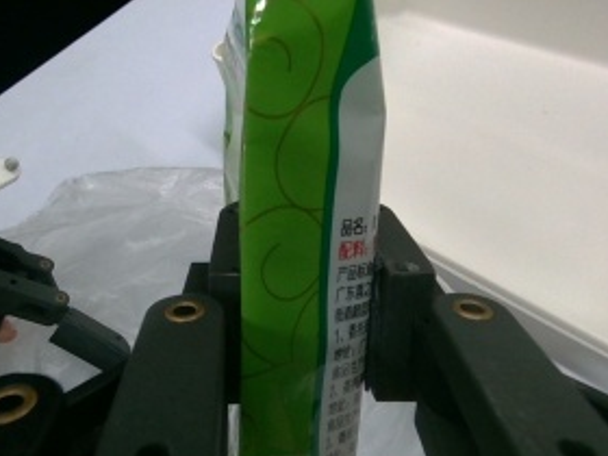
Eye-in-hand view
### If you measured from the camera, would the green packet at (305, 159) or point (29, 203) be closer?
the green packet at (305, 159)

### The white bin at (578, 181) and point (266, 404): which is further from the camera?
the white bin at (578, 181)

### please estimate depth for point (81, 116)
39.3 cm

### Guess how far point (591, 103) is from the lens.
31.1 cm

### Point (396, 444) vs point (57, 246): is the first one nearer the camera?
yep

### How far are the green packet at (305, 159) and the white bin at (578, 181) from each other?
26.5 cm

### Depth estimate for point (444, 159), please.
30.6 cm

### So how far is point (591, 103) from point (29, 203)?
39.9 cm

